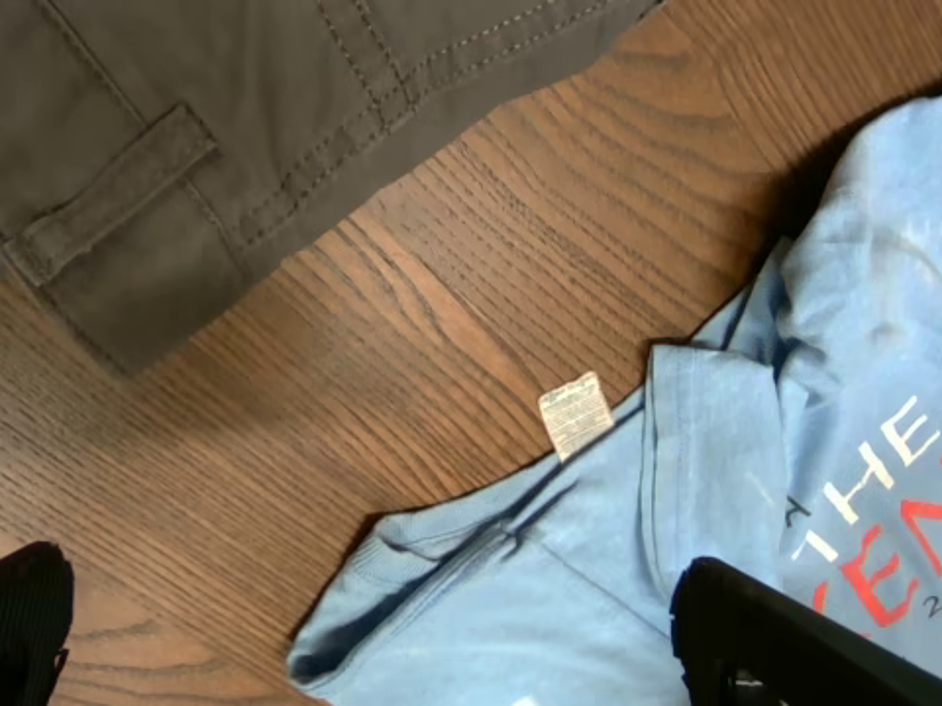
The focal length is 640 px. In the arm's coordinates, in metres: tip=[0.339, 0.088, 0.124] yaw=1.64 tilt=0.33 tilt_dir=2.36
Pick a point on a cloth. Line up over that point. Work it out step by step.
Cloth: pixel (795, 459)
Going straight down, the gripper lands at: (278, 362)
Error right in the image ~ 0.229 m
Error up in the image ~ -0.056 m
Image right, in the arm's axes = (cos(yaw), sin(yaw)) = (cos(1.64), sin(1.64)) = (-0.069, 0.998)
Image up, in the arm's axes = (-sin(yaw), cos(yaw)) = (-0.998, -0.069)
Move = error right * image right + error up * image up = 0.229 * (-0.069, 0.998) + (-0.056) * (-0.998, -0.069) = (0.040, 0.232) m
Goal = tip + move = (0.339, 0.088) + (0.040, 0.232) = (0.379, 0.320) m
Distance to move = sqrt(0.040**2 + 0.232**2) = 0.235 m
Lined up before the move (within 0.02 m)? 0.235 >= 0.02, so no
